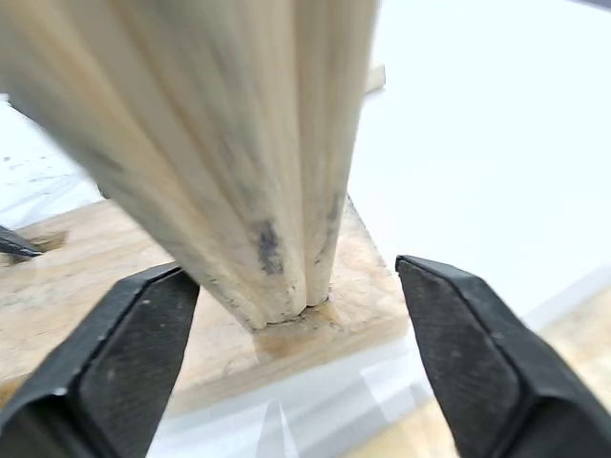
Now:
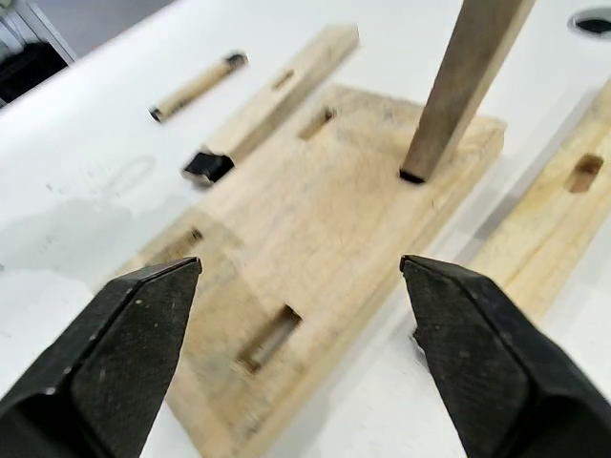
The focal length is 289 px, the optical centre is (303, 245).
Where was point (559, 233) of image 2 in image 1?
out of view
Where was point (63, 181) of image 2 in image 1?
[27, 163]
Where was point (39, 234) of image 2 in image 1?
out of view
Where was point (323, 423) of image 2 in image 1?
out of view
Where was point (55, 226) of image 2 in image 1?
out of view
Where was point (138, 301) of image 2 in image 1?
on the gripper
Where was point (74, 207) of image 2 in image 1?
[17, 197]
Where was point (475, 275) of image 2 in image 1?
on the gripper
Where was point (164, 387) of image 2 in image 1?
on the gripper
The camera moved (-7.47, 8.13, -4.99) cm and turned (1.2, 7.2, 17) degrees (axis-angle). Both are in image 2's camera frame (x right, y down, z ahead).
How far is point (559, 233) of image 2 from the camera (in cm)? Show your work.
Match in image 1: out of view, so can't triangulate
Depth by eye: about 13.9 cm
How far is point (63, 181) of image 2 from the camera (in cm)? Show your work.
Match in image 1: (27, 163)
Lens distortion: small
Without the rotation = (27, 163) rotated by (-1.2, -7.2, -17) degrees = (-65, 260)
Disparity in x = -65 - 63 = -128 px
Pixels from centre = -65 - 303 = -368 px
Depth = (focal length * move right - pixels from centre * move ahead) / disparity = (289 * (-7.47) - (-368) * (-4.99)) / (-128) = (-2158.83 - 1836.32) / (-128) = -3995.15 / (-128) = 31.2 cm
